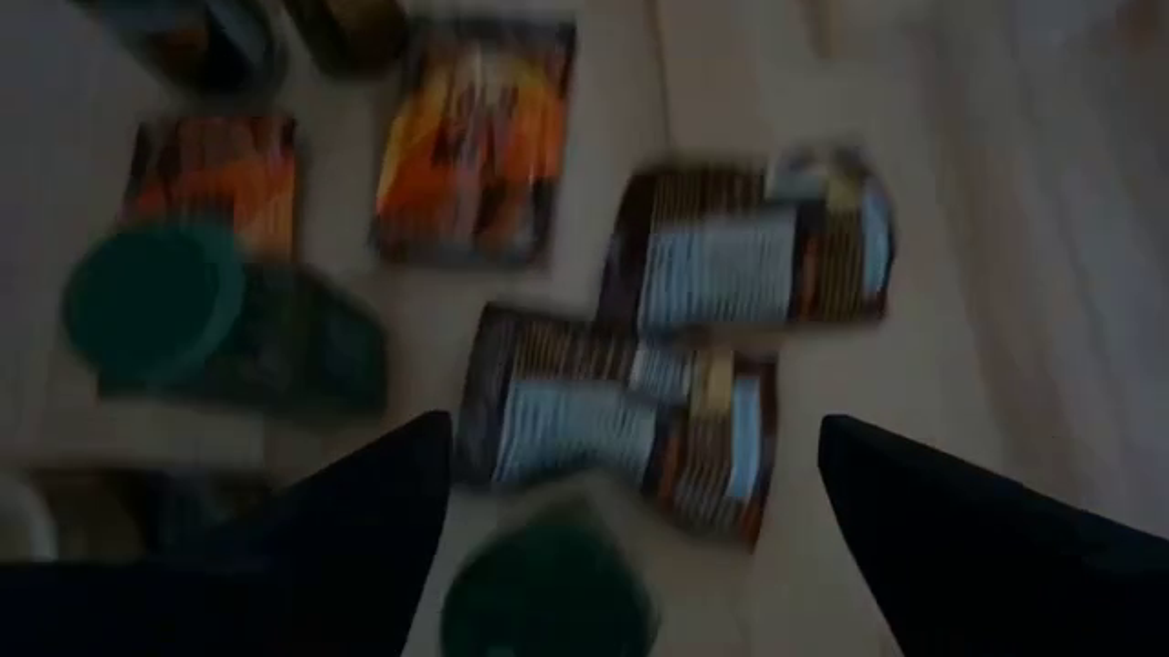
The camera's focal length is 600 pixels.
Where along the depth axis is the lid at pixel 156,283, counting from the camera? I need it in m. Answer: Approximately 0.144 meters
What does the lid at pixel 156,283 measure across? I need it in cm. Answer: Approximately 4.2 centimeters
